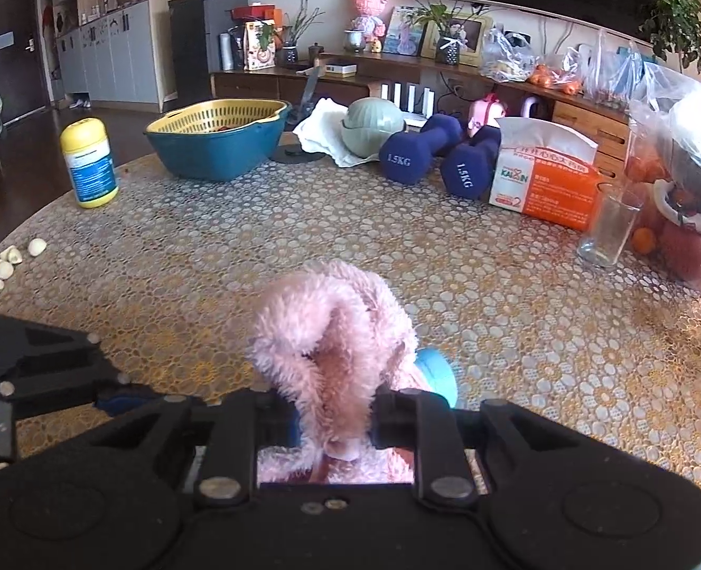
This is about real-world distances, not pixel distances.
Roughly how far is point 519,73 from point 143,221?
4.837ft

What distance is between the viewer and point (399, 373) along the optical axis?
0.365ft

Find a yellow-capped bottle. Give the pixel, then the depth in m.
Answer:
(88, 163), 0.385 m

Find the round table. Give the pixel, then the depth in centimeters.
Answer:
(187,260), 33.9 centimeters

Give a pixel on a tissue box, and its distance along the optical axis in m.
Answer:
(544,181), 0.387 m

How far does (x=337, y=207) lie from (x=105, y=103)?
397.3 centimetres

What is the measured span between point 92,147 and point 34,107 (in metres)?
5.225

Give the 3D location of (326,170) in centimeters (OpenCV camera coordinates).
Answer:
(-3.1, -14.9, 50.0)

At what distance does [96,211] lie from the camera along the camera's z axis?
419 mm

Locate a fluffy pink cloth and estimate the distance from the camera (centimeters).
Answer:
[335, 345], 10.5 centimeters

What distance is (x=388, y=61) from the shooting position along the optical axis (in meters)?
1.611

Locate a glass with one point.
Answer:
[607,223]

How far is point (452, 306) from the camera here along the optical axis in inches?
11.87

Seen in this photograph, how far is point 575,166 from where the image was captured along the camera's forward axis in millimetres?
378

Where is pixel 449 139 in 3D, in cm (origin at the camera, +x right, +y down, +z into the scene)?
(14.3, -20.7, 52.5)

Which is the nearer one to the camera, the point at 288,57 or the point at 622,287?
the point at 622,287

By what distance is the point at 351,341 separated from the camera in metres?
0.105

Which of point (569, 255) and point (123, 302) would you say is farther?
point (569, 255)

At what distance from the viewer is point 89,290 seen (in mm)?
302

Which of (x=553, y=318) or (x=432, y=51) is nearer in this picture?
(x=553, y=318)

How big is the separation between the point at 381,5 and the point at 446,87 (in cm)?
57.9

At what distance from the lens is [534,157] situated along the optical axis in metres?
0.387
